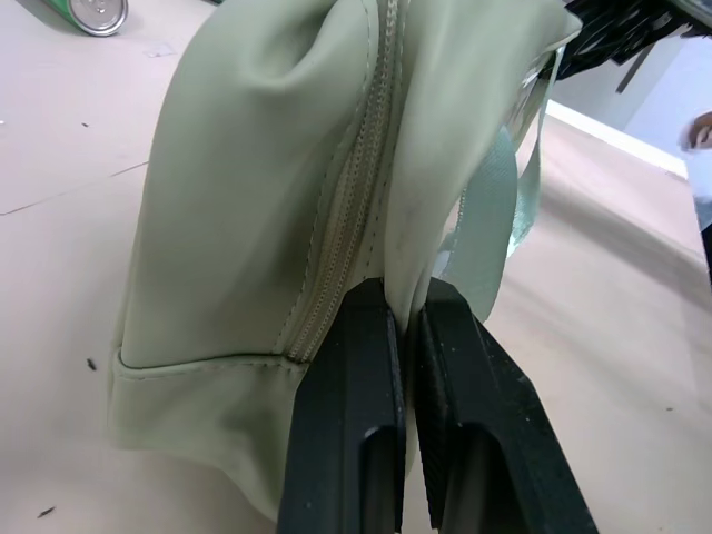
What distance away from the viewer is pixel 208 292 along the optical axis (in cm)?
9.4

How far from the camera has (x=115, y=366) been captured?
0.344 feet

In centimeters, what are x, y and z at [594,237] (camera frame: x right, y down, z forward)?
(20.1, -2.4, 36.8)

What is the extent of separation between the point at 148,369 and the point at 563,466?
0.088 meters

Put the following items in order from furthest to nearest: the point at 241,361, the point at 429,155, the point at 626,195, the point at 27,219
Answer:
the point at 626,195, the point at 27,219, the point at 241,361, the point at 429,155

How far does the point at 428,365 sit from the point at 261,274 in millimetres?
45

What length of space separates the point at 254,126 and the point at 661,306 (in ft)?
1.129

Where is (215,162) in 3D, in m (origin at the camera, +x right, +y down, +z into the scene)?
(-0.027, -0.020, 0.083)

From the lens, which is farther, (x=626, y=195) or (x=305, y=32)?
(x=626, y=195)

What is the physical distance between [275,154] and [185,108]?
1.9 centimetres

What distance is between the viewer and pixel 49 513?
0.125 meters

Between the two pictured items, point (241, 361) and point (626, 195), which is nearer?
point (241, 361)

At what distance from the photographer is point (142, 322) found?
0.097 metres

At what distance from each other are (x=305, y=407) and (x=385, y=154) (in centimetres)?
4.9

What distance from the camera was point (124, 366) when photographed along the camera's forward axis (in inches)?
4.08

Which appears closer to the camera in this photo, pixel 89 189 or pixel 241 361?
pixel 241 361

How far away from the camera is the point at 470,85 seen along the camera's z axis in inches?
3.04

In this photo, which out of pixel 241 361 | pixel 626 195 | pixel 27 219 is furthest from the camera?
pixel 626 195

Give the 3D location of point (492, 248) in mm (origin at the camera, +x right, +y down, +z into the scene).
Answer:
(37, -5, 120)

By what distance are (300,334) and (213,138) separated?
0.155ft

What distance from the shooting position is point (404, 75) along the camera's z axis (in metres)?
0.081

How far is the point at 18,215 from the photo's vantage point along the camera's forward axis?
205mm

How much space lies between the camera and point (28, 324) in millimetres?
166
